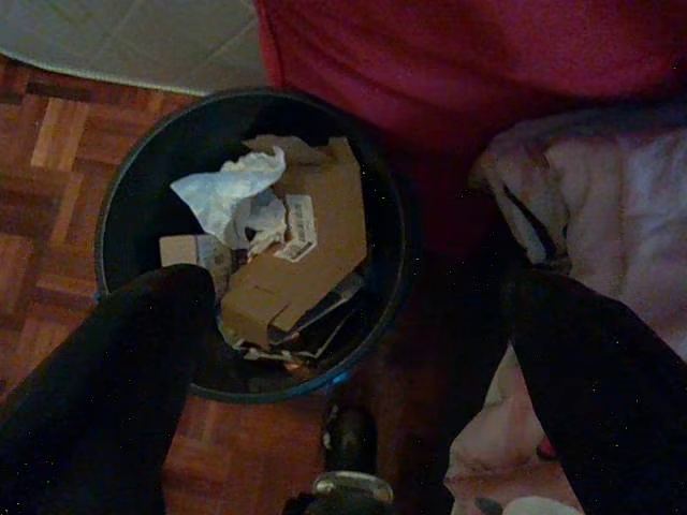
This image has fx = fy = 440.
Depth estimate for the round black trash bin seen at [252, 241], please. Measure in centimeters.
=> Its depth is about 54.5 cm.
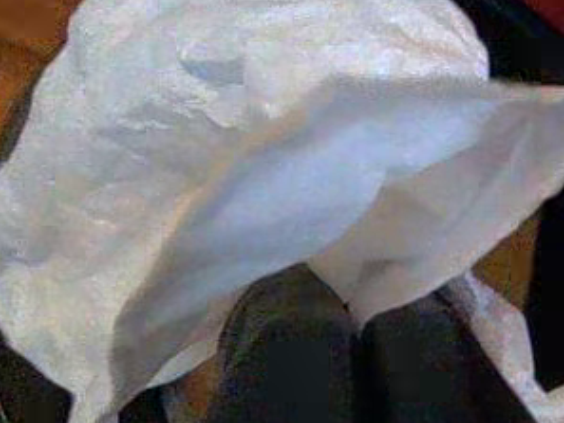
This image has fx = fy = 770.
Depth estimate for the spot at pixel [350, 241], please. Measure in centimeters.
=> Its depth is about 8.2 cm.
